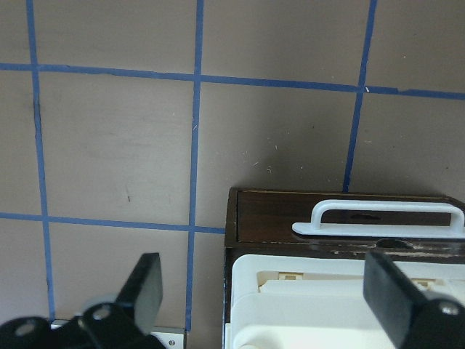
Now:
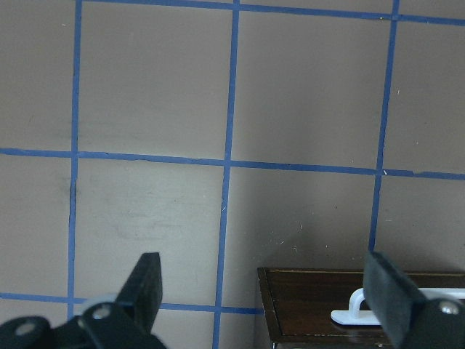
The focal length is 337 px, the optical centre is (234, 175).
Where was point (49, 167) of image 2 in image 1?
[9, 82]
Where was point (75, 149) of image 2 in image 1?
[34, 61]
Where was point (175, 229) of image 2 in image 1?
[145, 148]
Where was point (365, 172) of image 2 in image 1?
[346, 89]
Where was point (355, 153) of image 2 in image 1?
[336, 68]
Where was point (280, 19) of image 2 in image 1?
out of view
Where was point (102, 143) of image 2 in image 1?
[63, 55]
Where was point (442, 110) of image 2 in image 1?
[436, 18]
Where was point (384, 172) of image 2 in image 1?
[366, 89]
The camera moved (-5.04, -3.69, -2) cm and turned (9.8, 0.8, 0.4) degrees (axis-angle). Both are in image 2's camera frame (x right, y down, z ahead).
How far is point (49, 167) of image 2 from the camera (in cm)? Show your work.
Match in image 1: (9, 82)
Lens distortion: small
With the camera's turn undone = (9, 82) rotated by (-9.8, -0.8, -0.4) degrees = (9, 143)
Parallax in x = 9 - 49 = -40 px
Pixels from centre = 9 - 234 = -225 px
Depth = (focal length * move right - pixels from centre * move ahead) / parallax = (337 * (-5.04) - (-225) * (-2)) / (-40) = (-1698.48 - 450) / (-40) = -2148.48 / (-40) = 53.7 cm
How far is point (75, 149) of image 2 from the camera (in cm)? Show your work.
Match in image 1: (34, 61)
Lens distortion: small
With the camera's turn undone = (34, 61) rotated by (-9.8, -0.8, -0.4) degrees = (35, 123)
Parallax in x = 35 - 75 = -40 px
Pixels from centre = 35 - 234 = -199 px
Depth = (focal length * move right - pixels from centre * move ahead) / parallax = (337 * (-5.04) - (-199) * (-2)) / (-40) = (-1698.48 - 398) / (-40) = -2096.48 / (-40) = 52.4 cm
